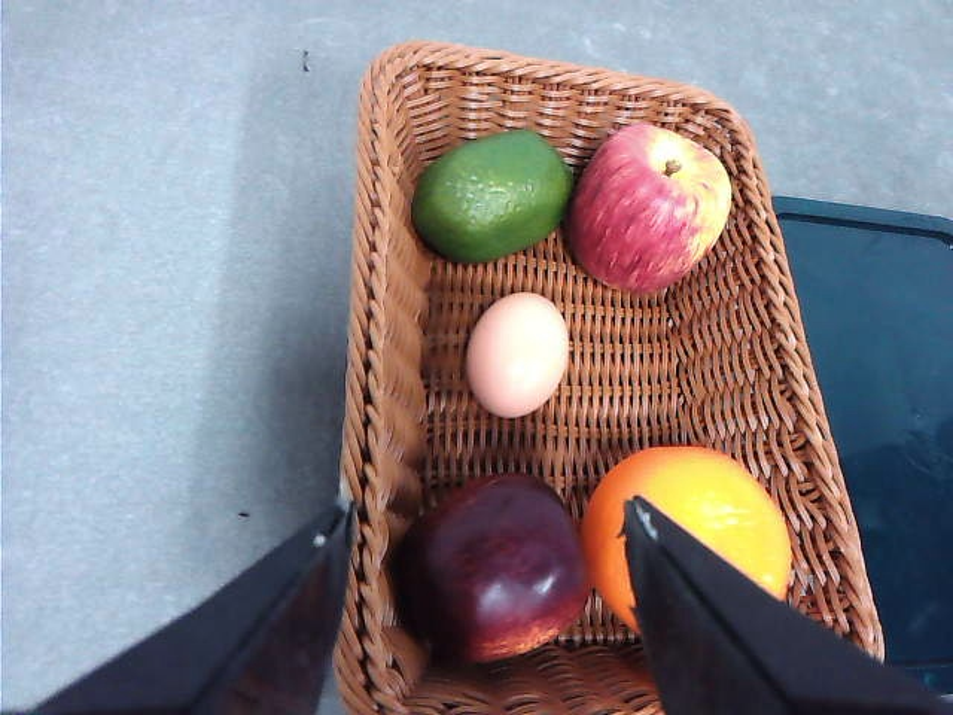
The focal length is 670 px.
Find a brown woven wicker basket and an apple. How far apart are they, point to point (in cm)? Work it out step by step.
Brown woven wicker basket: pixel (703, 361), depth ≈ 33.1 cm
Apple: pixel (652, 192), depth ≈ 29.3 cm
Difference in the image plane ≈ 8.0 cm
Depth difference = 33.1 - 29.3 = 3.8 cm
Straight-line distance = √(difference in the image plane² + depth difference²) = √(8.0² + 3.8²) = 8.9 cm
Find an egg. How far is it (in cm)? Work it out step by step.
Pixel: (517, 350)
Edges: (489, 411), (545, 299)
Apparent span = √((545 - 489)² + (411 - 299)²) = 125 px
Real span ≈ 5.5 cm
Depth = focal length · real span / apparent span = 670 · 5.5 / 125 = 29.5 cm
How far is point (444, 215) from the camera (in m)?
0.297
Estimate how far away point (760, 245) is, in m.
0.321
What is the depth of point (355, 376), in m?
0.246
